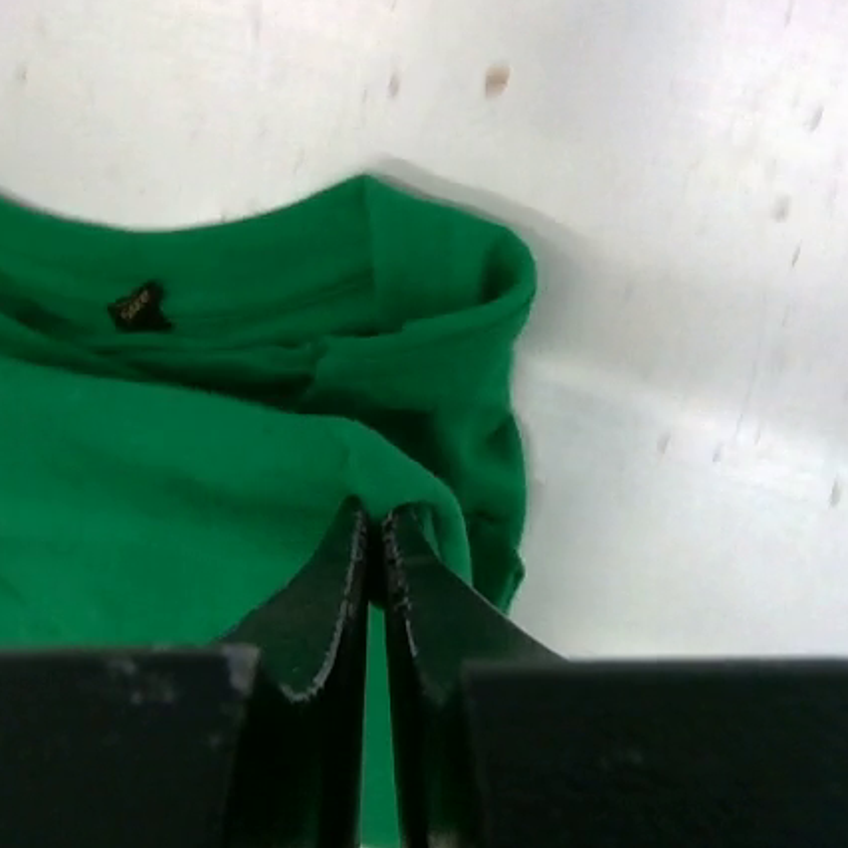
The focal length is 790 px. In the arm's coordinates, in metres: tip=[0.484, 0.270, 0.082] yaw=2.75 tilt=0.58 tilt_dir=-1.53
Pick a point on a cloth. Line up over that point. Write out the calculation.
Cloth: pixel (132, 442)
Spot straight below the gripper: (430, 405)
Gap right in the picture ~ -0.065 m
Gap up in the picture ~ -0.006 m
Picture right, in the arm's axes = (cos(yaw), sin(yaw)) = (cos(2.75), sin(2.75)) = (-0.924, 0.382)
Picture up, in the arm's axes = (-sin(yaw), cos(yaw)) = (-0.382, -0.924)
Move = gap right * picture right + gap up * picture up = -0.065 * (-0.924, 0.382) + (-0.006) * (-0.382, -0.924) = (0.062, -0.019) m
Goal = tip + move = (0.484, 0.270) + (0.062, -0.019) = (0.546, 0.251) m
Length of the move = sqrt(0.062**2 + (-0.019)**2) = 0.065 m
Already lined up (within 0.02 m)? 0.065 >= 0.02, so no
